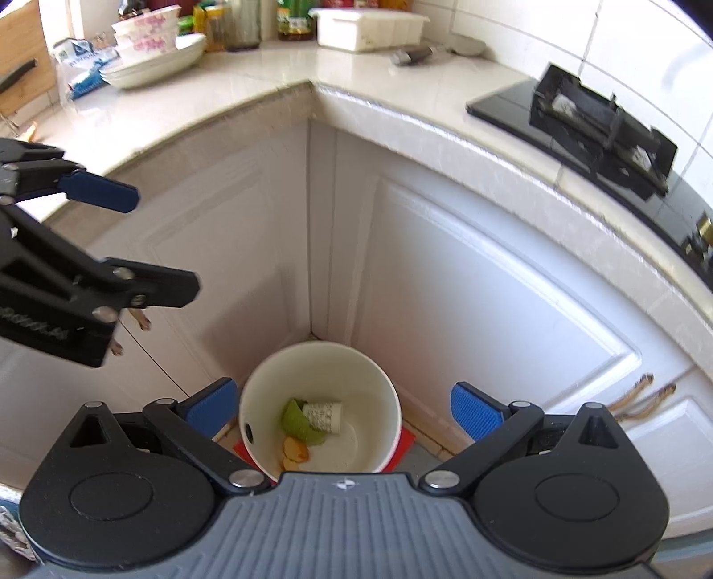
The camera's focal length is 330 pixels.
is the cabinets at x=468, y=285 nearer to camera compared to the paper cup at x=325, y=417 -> Yes
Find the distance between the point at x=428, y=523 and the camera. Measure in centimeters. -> Close to 4.4 cm.
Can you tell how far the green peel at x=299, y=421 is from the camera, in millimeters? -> Roughly 639 mm.
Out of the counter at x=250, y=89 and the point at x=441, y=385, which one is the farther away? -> I think the point at x=441, y=385.
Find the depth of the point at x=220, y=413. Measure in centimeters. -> It's about 10.5 cm away.
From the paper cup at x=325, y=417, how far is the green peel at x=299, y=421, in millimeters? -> I get 55 mm.
